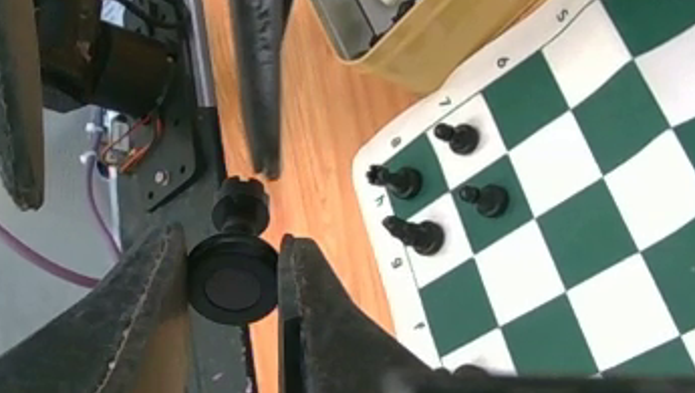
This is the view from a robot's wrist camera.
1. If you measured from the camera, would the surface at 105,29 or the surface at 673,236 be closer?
surface at 673,236
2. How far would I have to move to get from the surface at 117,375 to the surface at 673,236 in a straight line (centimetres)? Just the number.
31.6
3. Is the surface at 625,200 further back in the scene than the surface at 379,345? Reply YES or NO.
YES
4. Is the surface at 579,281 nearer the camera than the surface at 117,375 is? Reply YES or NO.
NO
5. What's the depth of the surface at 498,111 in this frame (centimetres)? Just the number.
43.2
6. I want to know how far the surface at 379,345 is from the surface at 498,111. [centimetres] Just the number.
35.1
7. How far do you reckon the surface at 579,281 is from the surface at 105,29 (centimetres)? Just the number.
38.4
